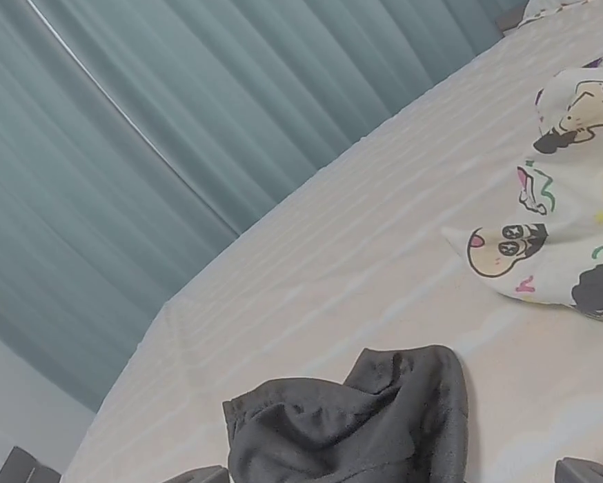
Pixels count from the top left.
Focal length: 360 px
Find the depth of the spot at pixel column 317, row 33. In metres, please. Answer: 1.246 m
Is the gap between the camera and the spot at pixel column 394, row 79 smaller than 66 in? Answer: Yes
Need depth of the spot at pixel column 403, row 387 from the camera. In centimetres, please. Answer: 16.3 cm
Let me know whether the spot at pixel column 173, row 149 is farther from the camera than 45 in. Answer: Yes
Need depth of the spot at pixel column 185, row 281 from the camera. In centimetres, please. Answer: 167.8 cm
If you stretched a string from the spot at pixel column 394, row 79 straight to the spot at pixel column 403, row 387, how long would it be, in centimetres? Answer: 134.9 cm
